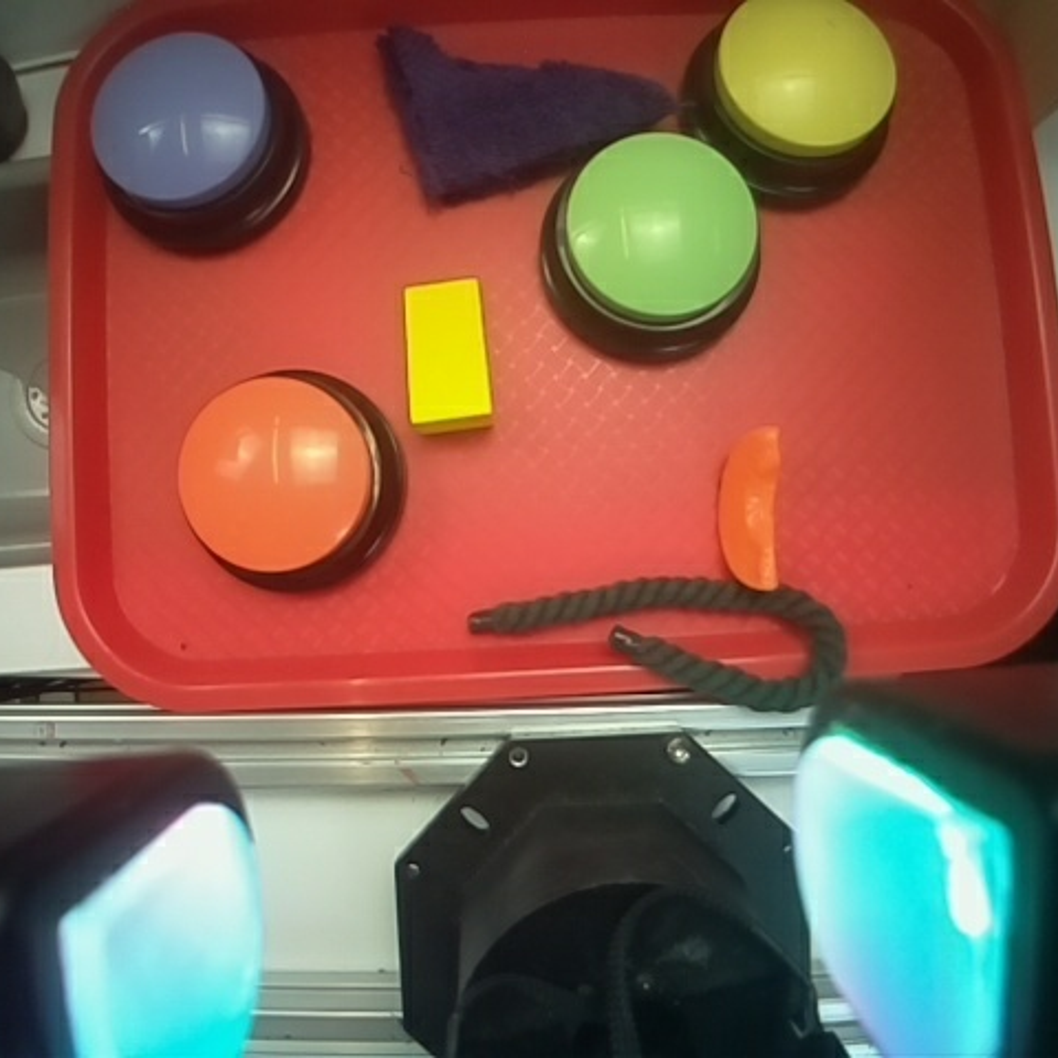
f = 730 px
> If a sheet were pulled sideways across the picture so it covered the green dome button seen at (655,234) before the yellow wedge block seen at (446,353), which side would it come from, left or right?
right
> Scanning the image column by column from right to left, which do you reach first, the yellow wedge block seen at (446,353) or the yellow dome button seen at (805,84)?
the yellow dome button
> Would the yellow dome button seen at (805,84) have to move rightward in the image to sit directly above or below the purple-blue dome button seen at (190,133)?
no
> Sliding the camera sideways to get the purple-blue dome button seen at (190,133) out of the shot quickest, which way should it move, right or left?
right
